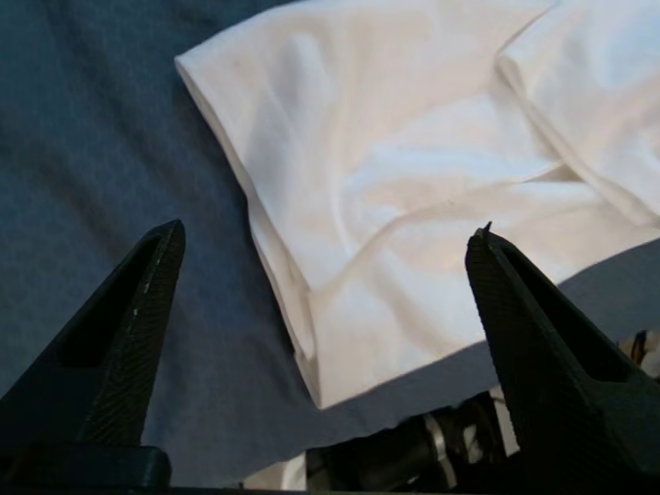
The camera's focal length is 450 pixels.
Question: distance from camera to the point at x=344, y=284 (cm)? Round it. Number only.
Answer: 20

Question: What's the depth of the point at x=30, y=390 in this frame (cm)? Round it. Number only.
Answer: 7

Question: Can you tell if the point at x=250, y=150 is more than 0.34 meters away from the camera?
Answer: No

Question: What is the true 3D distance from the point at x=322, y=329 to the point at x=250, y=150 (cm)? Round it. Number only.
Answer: 8

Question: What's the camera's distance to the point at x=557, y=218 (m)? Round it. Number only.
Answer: 0.26

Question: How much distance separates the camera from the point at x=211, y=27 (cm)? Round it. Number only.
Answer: 18

